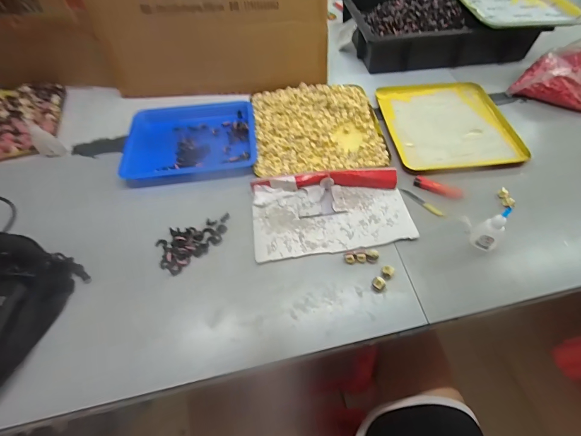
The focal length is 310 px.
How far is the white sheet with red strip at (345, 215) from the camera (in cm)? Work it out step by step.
Edge pixels: (253, 224), (405, 204)
Physical span ≈ 23.6 cm
Apparent span = √((405 − 253)² + (224 − 204)²) = 153 px
Depth = focal length × physical span / apparent span = 310 × 23.6 / 153 = 47.8 cm
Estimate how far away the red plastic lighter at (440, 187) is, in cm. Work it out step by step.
Edge pixels: (413, 179), (462, 196)
Physical span ≈ 8.6 cm
Apparent span = √((462 − 413)² + (196 − 179)²) = 52 px
Depth = focal length × physical span / apparent span = 310 × 8.6 / 52 = 51.3 cm
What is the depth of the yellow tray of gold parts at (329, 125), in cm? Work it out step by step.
Edge pixels: (253, 167), (390, 155)
Physical span ≈ 25.8 cm
Apparent span = √((390 − 253)² + (167 − 155)²) = 138 px
Depth = focal length × physical span / apparent span = 310 × 25.8 / 138 = 58.0 cm
